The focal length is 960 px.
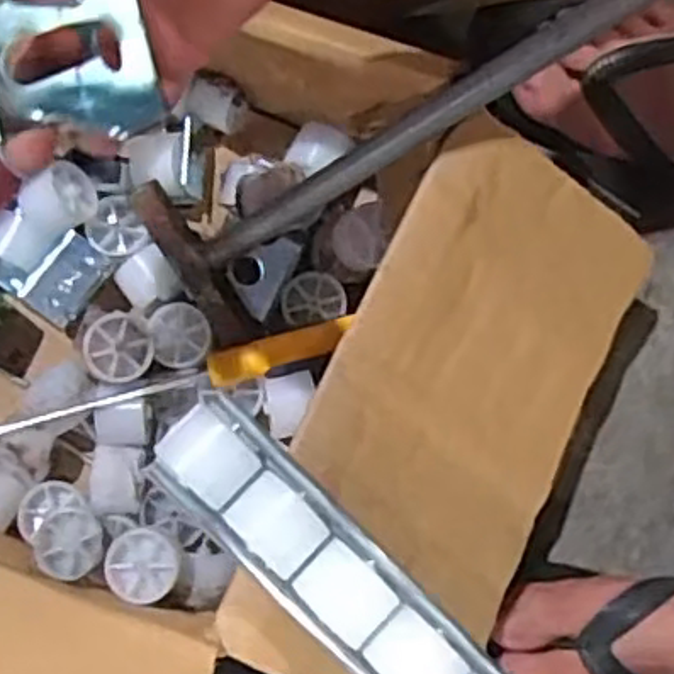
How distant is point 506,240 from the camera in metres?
0.46

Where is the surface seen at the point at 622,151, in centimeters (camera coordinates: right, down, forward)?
(16.0, -10.5, 55.4)

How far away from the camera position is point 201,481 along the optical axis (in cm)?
35.3

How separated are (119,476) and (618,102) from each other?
1.109 ft

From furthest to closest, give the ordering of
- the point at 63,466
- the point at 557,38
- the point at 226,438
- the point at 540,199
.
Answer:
the point at 63,466, the point at 540,199, the point at 557,38, the point at 226,438

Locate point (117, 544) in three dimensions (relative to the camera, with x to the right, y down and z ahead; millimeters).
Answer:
(-106, 100, 460)

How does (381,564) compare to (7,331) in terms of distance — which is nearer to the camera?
(381,564)

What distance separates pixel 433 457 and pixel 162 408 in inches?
5.89

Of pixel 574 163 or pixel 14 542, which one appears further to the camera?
pixel 574 163

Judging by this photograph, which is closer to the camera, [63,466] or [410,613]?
[410,613]

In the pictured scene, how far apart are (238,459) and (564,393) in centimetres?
19.8

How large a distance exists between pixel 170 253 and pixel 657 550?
0.31 m

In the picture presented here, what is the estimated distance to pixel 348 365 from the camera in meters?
0.43

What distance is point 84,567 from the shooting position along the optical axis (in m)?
0.46

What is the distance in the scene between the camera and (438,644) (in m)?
0.36

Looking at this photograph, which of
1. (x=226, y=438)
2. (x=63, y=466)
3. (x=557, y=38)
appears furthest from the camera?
(x=63, y=466)

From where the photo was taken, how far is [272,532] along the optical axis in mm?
359

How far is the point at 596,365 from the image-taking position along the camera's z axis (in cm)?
49.6

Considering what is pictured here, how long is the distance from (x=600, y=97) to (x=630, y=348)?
142 millimetres

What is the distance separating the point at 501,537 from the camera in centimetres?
47.1

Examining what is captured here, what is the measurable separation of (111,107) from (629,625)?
1.153 feet

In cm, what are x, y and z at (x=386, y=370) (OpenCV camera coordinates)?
(2.1, 1.5, 43.3)

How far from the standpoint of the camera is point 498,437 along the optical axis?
18.44 inches
